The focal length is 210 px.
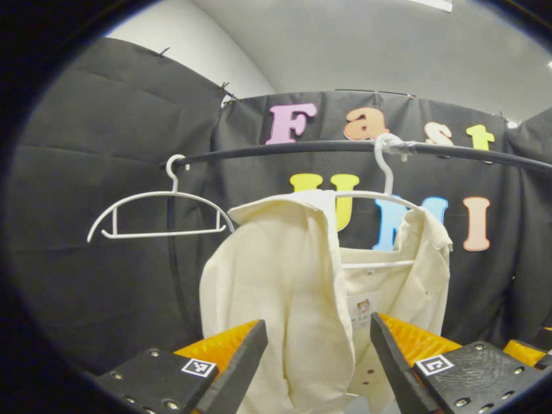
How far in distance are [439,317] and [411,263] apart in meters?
0.13

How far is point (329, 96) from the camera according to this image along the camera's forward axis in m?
1.04

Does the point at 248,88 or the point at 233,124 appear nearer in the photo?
the point at 233,124

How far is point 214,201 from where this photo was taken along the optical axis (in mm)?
1154

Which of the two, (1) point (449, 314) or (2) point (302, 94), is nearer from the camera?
(1) point (449, 314)

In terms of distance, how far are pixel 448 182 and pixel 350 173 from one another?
49.1cm

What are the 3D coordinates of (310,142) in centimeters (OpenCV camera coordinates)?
(4.7, -10.7, 28.8)

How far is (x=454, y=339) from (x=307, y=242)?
123.0 cm

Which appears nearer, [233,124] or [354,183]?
[354,183]

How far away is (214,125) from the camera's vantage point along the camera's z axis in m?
1.26

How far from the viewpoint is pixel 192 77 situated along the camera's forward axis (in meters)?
0.97

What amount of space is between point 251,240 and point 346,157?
903 mm

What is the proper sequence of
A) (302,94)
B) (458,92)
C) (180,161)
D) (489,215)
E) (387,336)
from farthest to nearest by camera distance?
1. (458,92)
2. (302,94)
3. (489,215)
4. (180,161)
5. (387,336)

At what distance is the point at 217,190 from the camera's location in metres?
1.16

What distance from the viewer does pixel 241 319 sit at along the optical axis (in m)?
0.17

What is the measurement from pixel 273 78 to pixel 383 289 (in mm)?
2988

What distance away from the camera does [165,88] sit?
32.87 inches

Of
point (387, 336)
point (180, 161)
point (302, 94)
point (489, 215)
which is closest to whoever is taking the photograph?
point (387, 336)

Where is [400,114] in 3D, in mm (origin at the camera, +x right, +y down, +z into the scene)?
(626, -572, 864)

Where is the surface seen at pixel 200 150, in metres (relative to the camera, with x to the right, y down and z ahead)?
(-0.468, -0.380, 1.170)

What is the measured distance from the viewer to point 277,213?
18.7 cm

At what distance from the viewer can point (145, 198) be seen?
85.8 centimetres

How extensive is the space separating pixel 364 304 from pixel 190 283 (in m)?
1.03
